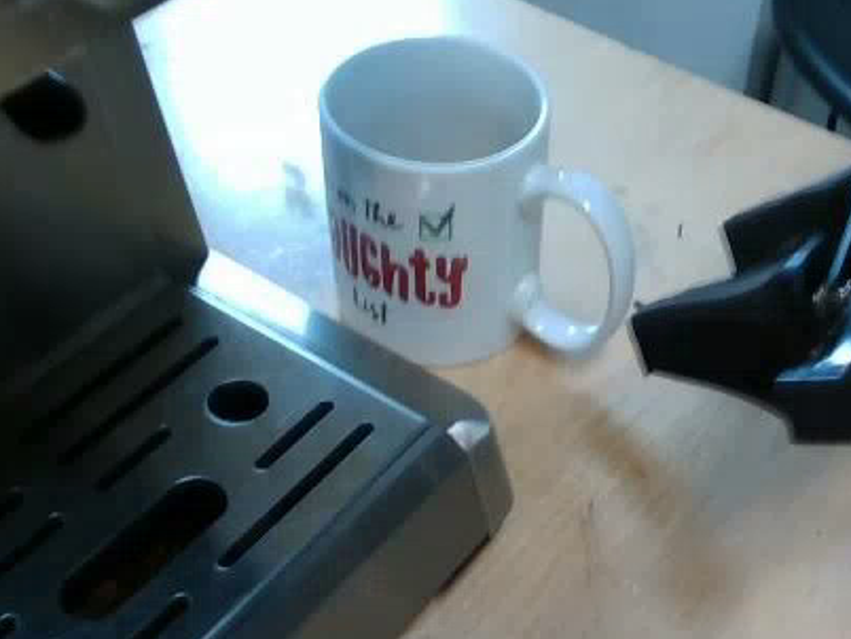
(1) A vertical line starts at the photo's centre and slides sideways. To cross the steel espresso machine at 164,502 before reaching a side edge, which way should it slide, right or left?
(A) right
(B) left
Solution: B
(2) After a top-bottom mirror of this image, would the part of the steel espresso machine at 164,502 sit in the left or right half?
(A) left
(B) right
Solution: A
